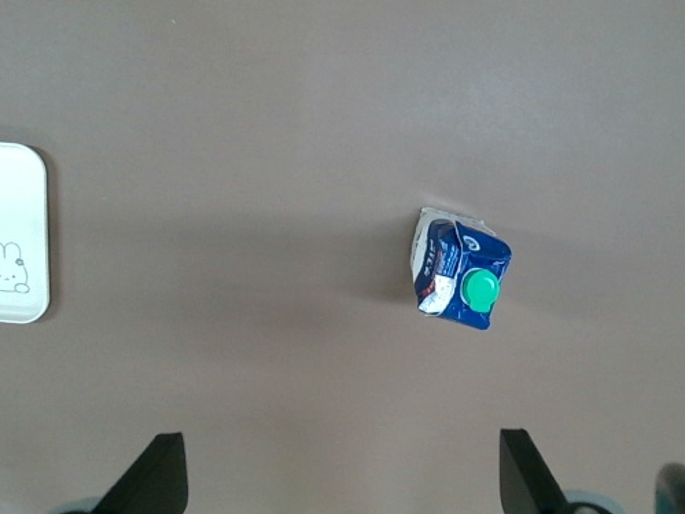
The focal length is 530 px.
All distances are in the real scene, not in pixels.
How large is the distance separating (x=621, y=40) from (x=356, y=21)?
0.30 metres

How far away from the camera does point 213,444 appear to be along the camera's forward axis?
709 mm

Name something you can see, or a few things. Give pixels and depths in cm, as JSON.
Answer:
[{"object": "milk", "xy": [460, 275], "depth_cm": 43.6}]

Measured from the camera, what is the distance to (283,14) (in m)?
0.60

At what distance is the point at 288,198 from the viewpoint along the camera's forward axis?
63.9cm

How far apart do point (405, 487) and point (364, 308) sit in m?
0.25

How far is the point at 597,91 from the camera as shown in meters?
0.58

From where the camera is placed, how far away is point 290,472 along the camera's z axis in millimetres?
708

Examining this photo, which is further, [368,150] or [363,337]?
[363,337]

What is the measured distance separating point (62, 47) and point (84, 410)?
0.45 m

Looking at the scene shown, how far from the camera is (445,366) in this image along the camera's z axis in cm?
66.2

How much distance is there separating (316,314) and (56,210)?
34.0cm

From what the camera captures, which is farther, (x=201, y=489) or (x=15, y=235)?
(x=201, y=489)

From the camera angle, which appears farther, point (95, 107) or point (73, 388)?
point (73, 388)

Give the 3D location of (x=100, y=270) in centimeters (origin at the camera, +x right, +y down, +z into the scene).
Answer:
(-29.8, 1.6, 67.6)

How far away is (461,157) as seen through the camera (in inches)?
24.11

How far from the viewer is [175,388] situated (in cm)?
69.8

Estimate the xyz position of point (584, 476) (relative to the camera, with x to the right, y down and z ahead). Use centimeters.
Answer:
(31.5, 28.6, 67.5)
